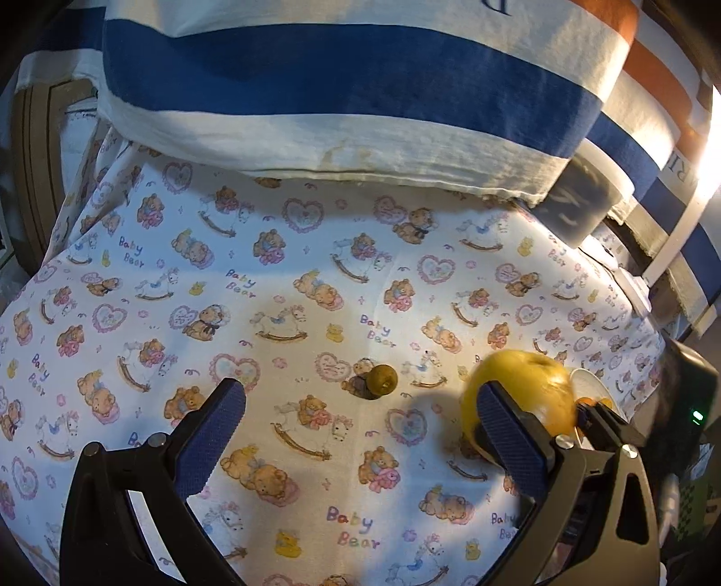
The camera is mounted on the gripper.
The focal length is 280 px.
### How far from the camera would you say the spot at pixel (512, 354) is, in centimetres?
16.0 centimetres

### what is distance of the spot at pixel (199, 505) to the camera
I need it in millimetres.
104 millimetres

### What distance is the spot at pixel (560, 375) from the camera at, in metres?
0.139 metres

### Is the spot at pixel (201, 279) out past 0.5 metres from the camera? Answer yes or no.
No

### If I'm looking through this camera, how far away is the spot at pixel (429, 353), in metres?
0.254 metres

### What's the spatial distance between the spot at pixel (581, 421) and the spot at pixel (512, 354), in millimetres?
90 millimetres

